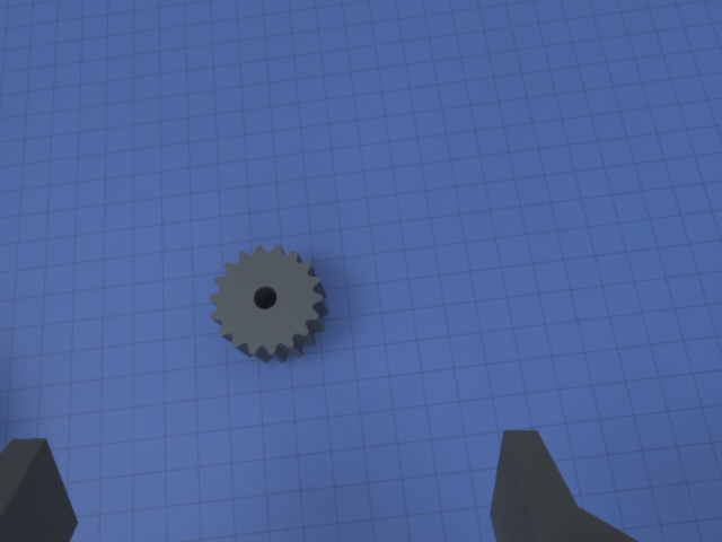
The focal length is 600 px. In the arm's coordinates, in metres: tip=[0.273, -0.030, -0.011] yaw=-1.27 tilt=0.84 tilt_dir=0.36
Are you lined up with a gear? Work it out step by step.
Gear: at (261, 290)
Spot straight below the gripper: (318, 472)
Offset right in the image ≈ -0.013 m
Offset up in the image ≈ 0.045 m
Image right, in the arm's axes = (cos(yaw), sin(yaw)) = (cos(-1.27), sin(-1.27)) = (0.296, -0.955)
Image up, in the arm's axes = (-sin(yaw), cos(yaw)) = (0.955, 0.296)
Move = offset right · image right + offset up · image up = -0.013 · (0.296, -0.955) + 0.045 · (0.955, 0.296) = (0.039, 0.026) m
New position = tip + move = (0.273, -0.030) + (0.039, 0.026) = (0.312, -0.004) m
Distance to move = √(0.039² + 0.026²) = 0.047 m
Lined up (within 0.02 m)? 0.047 ≥ 0.02, so no
